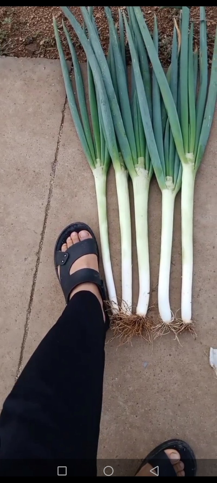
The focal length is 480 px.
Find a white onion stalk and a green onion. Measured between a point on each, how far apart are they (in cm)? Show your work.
White onion stalk: at (186, 239), depth ~ 111.8 cm
Green onion: at (160, 157), depth ~ 110.9 cm
Difference across the image ~ 20.1 cm
Depth difference = 111.8 - 110.9 = 0.9 cm
Straight-line distance = sqrt(difference across the image**2 + depth difference**2) = sqrt(20.1**2 + 0.9**2) = 20.1 cm
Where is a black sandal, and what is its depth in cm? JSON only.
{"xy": [74, 256], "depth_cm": 115.8}
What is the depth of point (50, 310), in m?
1.179
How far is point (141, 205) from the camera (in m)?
1.133
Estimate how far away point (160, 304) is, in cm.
111.1
